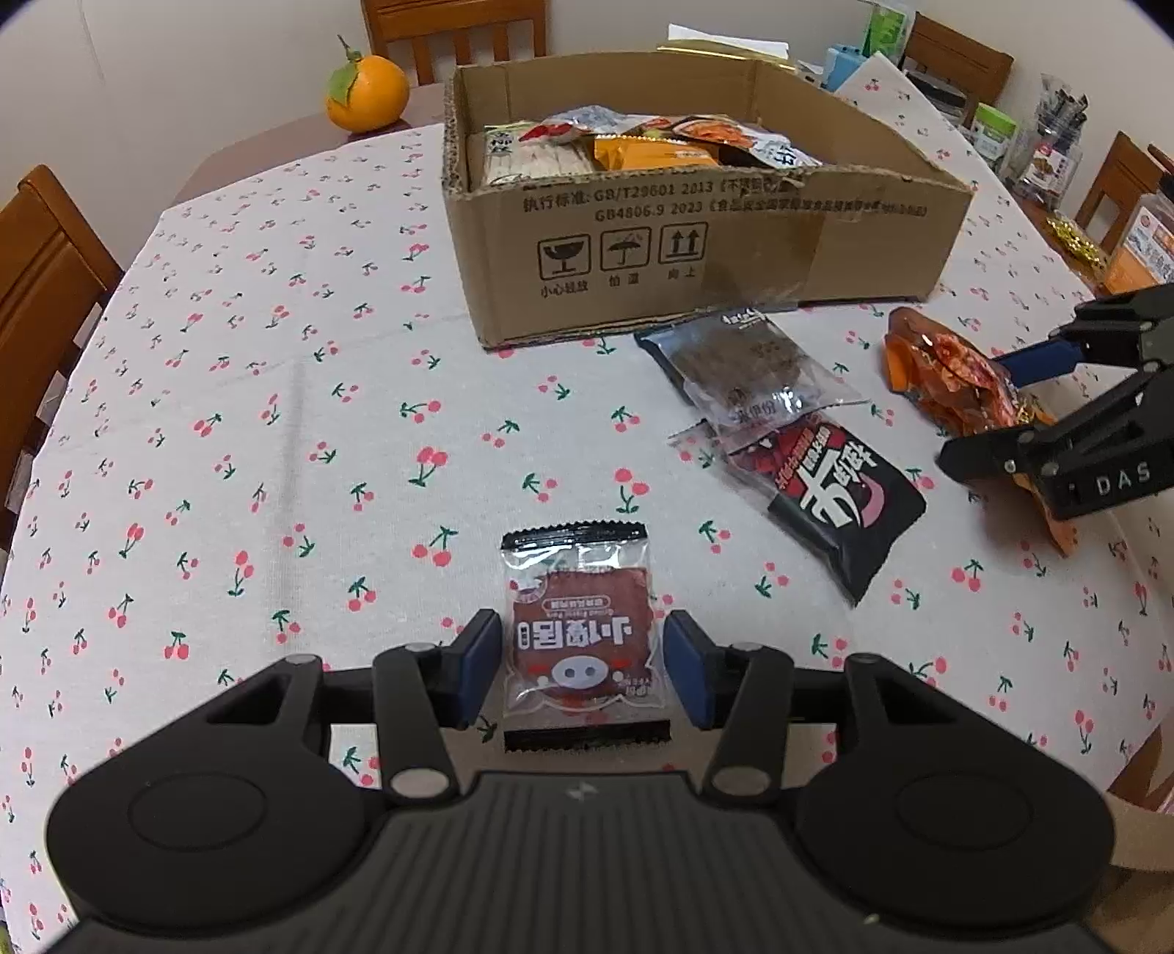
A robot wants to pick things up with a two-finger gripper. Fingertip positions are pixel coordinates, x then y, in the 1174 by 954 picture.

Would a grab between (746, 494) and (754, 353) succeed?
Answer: No

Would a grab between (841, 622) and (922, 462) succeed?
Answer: No

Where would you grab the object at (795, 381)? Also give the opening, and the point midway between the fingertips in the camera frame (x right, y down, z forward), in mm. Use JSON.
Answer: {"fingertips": [[690, 481], [850, 422]], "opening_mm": 75, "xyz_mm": [72, -16, 191]}

